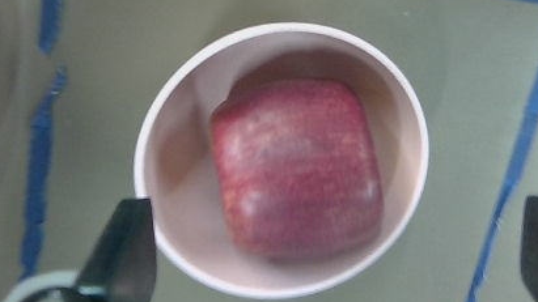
Question: How far to the side of the end effector does the bowl at x=174, y=173 lie? (in cm)
Answer: Left: 6.4 cm

Question: Fingertips to the apple: how far? (in cm)
Answer: 7.3 cm

Question: What's the forward offset of the bowl at x=174, y=173 from the fingertips along the tool axis? (in cm)
Answer: 9.8 cm

